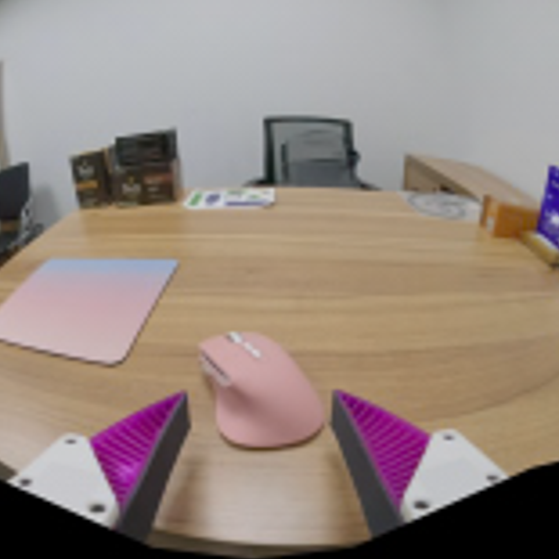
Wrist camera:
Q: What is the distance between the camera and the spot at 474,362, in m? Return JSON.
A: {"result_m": 0.27}
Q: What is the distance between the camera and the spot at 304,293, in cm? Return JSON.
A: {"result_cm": 38}
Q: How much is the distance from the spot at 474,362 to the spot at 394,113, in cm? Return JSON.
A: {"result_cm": 175}
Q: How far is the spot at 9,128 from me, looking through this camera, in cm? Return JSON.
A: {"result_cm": 152}
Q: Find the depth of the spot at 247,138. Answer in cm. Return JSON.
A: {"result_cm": 171}
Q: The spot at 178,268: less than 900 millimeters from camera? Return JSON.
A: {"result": true}
